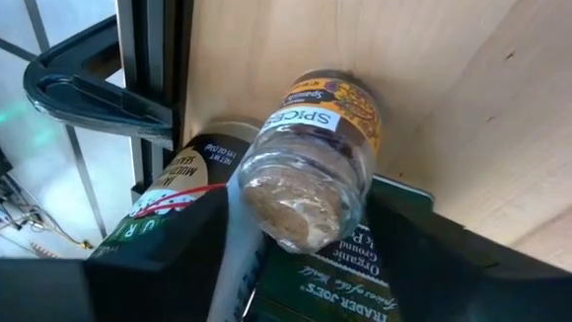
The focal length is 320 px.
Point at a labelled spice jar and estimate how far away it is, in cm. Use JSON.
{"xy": [308, 168], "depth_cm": 9.0}
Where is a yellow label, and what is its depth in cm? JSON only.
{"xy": [329, 94], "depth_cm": 10.6}
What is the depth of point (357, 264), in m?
0.117
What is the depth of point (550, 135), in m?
0.105
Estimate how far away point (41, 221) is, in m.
3.269
